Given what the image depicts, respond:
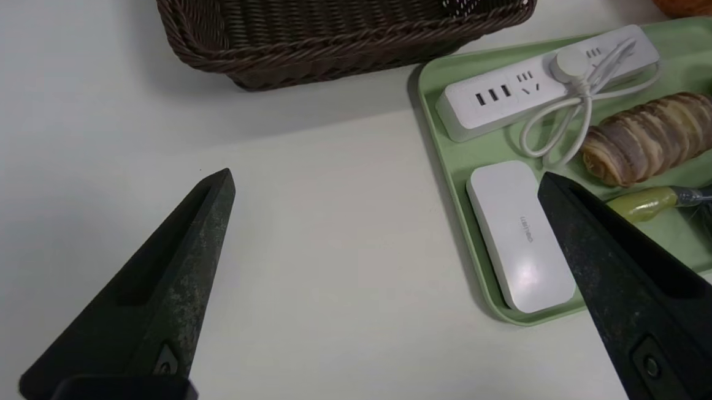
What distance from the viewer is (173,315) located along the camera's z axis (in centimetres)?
7.9

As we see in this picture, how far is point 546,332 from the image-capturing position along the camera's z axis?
342 millimetres

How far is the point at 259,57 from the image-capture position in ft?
0.918

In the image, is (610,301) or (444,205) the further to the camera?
(444,205)

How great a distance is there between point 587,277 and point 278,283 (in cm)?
27.2

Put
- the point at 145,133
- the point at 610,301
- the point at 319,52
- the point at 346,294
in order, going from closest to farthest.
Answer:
the point at 610,301
the point at 319,52
the point at 346,294
the point at 145,133

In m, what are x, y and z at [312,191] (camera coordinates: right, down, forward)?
(-0.039, -0.008, 0.361)

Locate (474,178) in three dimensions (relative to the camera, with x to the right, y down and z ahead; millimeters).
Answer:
(105, -19, 348)

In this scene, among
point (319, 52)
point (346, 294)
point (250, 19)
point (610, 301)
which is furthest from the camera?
point (250, 19)

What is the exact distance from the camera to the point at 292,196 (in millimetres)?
358

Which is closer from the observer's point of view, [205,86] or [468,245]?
[468,245]

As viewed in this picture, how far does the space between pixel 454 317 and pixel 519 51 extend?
283 millimetres

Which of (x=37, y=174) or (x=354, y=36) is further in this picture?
(x=37, y=174)

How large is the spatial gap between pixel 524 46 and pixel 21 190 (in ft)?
1.627

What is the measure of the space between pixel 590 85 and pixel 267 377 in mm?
390

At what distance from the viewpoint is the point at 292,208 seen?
0.355 metres

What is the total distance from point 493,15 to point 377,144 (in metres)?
0.146

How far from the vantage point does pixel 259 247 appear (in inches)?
13.50

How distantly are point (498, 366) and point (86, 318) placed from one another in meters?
0.332

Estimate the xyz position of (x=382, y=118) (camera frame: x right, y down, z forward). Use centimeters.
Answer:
(2.6, -8.0, 38.7)

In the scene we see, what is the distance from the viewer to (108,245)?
0.333m

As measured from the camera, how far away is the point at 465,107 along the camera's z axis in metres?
0.361

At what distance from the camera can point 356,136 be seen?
1.244ft
